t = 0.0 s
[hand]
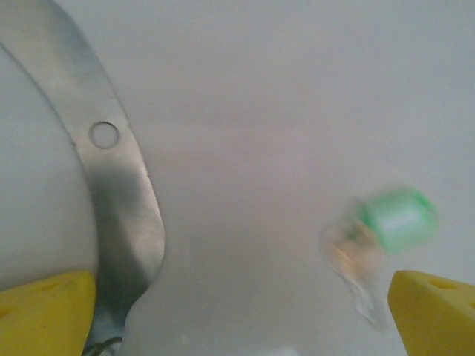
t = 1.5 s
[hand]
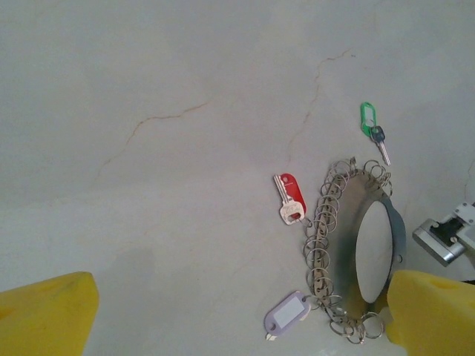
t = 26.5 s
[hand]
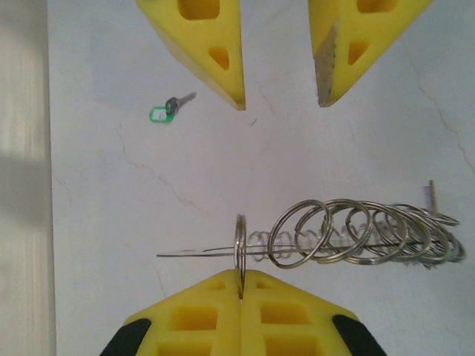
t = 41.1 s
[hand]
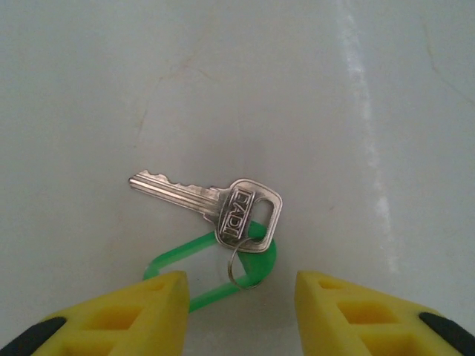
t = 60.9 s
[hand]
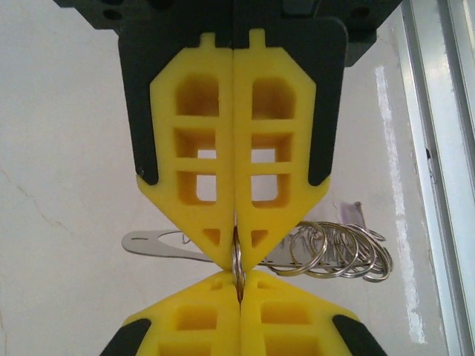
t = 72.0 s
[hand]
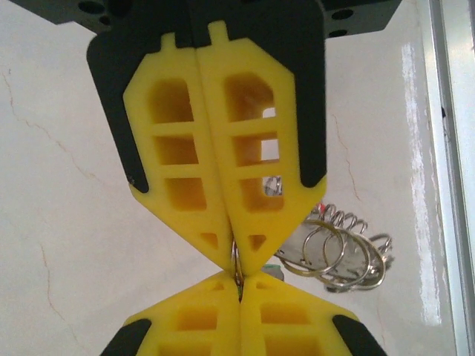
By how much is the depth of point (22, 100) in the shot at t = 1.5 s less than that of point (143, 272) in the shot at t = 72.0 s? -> 0.061 metres
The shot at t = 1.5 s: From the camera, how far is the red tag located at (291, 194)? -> Roughly 0.305 metres
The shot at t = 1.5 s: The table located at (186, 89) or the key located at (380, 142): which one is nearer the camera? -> The table
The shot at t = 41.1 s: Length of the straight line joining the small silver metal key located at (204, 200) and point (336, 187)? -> Roughly 0.048 metres
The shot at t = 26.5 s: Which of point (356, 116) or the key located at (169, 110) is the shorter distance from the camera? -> Point (356, 116)
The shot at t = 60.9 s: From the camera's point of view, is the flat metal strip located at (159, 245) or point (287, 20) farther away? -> The flat metal strip located at (159, 245)
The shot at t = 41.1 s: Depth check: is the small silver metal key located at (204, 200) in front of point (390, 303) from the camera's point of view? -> No
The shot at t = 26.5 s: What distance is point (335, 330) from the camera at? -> Roughly 0.058 metres
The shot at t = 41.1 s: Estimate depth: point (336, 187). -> Roughly 0.105 metres
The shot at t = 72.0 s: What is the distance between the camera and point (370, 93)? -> Roughly 0.266 metres
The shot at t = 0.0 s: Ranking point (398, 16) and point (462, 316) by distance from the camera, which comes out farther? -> Point (398, 16)
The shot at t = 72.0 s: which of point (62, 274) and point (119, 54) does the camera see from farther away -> Point (62, 274)
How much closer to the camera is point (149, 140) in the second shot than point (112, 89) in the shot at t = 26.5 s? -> 0.203 metres
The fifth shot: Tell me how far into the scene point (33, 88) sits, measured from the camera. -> Roughly 0.327 metres
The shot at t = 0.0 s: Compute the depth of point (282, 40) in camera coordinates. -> Roughly 0.126 metres
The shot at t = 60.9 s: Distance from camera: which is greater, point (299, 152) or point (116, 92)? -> Point (116, 92)
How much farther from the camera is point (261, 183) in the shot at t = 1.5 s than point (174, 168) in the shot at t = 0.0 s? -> 0.195 metres
